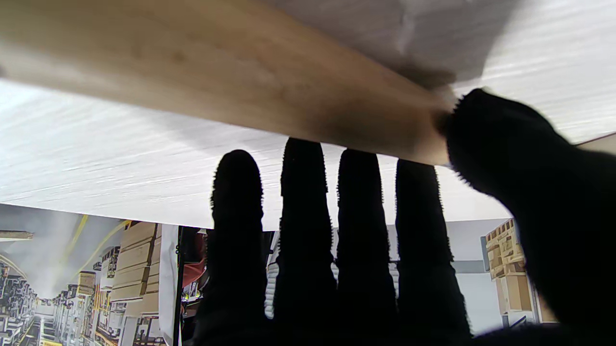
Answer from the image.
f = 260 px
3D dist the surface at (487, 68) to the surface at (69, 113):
0.162m.
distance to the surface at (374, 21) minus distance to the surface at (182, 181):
-0.141m.
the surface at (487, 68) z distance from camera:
0.089m.
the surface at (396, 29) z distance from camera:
0.073m.
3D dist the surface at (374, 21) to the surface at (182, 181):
0.193m.
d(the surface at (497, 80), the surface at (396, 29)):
0.050m.
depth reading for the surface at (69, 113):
0.107m.
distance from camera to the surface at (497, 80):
0.095m.
